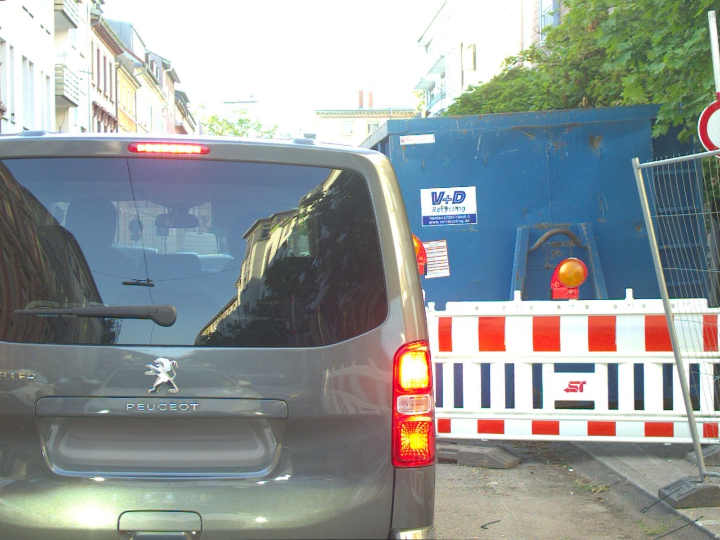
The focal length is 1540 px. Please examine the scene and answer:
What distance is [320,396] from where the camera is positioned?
4.83m

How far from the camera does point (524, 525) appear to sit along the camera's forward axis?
28.4 feet

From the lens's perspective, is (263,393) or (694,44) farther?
(694,44)

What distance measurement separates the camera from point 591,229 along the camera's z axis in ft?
40.5

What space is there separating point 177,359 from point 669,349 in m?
6.40

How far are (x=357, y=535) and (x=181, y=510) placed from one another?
569mm

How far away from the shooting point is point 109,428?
478 centimetres

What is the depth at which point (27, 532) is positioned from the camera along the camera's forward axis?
15.6 ft

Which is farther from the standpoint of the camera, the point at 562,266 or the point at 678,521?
the point at 562,266

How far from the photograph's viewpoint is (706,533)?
817cm

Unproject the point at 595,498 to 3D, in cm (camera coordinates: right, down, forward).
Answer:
(151, 145, 986)

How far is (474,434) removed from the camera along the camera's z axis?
36.1ft

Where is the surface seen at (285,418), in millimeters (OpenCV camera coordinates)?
(-233, 462, 4819)

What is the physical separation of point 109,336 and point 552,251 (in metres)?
7.86

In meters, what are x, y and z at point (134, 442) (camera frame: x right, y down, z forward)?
(-0.70, 0.53, 4.77)

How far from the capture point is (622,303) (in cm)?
1245

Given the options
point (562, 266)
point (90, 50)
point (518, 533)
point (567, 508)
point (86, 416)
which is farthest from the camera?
point (90, 50)

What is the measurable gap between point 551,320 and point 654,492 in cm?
157

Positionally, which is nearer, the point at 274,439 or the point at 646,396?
the point at 274,439

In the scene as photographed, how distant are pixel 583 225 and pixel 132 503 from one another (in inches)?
318

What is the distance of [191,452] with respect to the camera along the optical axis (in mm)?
4816

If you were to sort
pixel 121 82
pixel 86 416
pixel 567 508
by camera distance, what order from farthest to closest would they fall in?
pixel 121 82, pixel 567 508, pixel 86 416

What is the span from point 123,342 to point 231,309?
354mm
